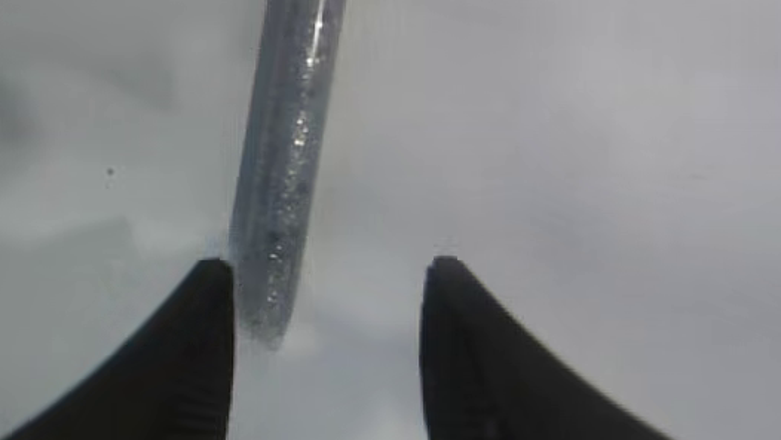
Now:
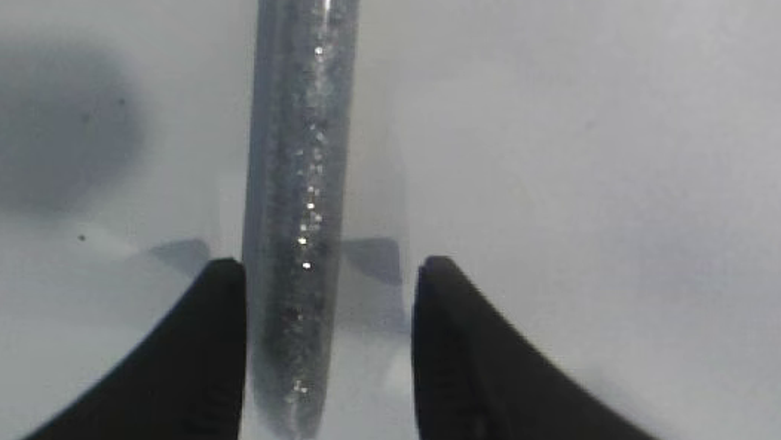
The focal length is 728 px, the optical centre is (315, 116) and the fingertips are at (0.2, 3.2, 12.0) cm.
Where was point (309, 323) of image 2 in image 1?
[286, 245]
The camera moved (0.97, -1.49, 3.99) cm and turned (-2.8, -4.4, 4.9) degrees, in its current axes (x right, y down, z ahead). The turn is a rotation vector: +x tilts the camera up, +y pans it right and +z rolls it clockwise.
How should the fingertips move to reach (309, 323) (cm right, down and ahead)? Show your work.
In image 1: (286, 245)
Lens distortion: small
Corrected for the turn = (286, 245) rotated by (2.8, 4.4, -4.9) degrees = (351, 208)
Parallax in y = 208 - 323 = -115 px
Pixels from centre = 208 - 116 = 92 px
Depth = (focal length * move down - pixels from centre * move ahead) / parallax = (728 * (-1.49) - 92 * 3.99) / (-115) = (-1084.72 - 367.08) / (-115) = -1451.8 / (-115) = 12.6 cm
Right of the camera = (x - centre x) * depth / focal length = (309 - 315) * 12.6 / 728 = -0.1 cm
Down from the camera = (y - centre y) * depth / focal length = (323 - 116) * 12.6 / 728 = 3.6 cm
From the fingertips = (right, down, depth) - fingertips = (-0.1, 3.6, 12.6) - (0.2, 3.2, 12.0) = (-0.3, 0.4, 0.6) cm
Would the fingertips close on that exact spot? yes
